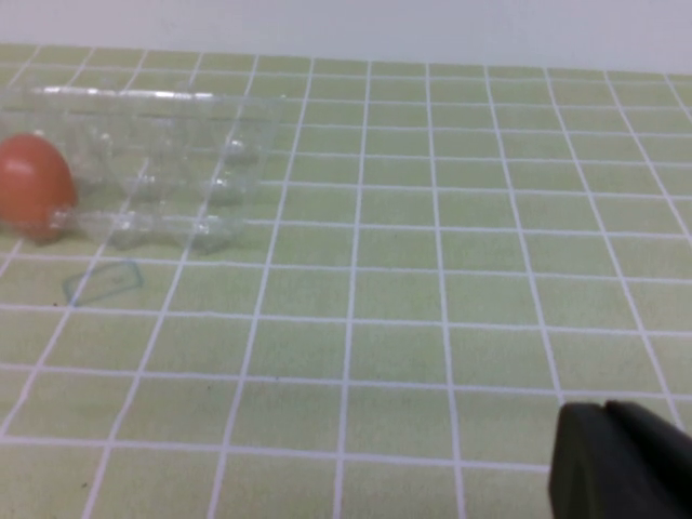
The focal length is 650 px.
direct distance the surface at column 547, row 403–the surface at column 519, row 355 = 30 mm.
depth at the tray at column 152, row 107 = 503 mm.
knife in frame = 0.
